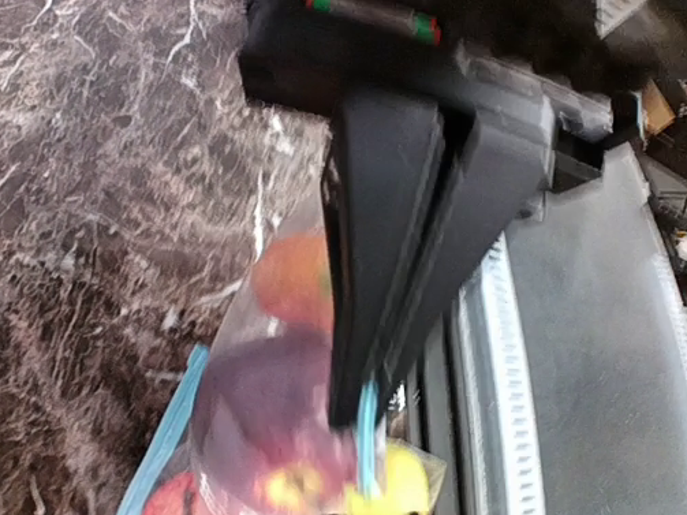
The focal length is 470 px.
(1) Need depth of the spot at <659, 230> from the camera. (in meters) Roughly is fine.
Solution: Around 0.66 m.
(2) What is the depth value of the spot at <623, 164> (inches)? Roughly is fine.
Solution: Around 28 in.
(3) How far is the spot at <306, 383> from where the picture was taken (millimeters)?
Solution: Around 136 mm.
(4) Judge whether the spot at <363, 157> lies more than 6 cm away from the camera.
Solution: Yep.
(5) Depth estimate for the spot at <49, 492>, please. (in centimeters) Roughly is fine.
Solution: Around 20 cm.
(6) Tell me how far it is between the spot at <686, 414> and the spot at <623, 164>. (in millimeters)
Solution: Around 445 mm.
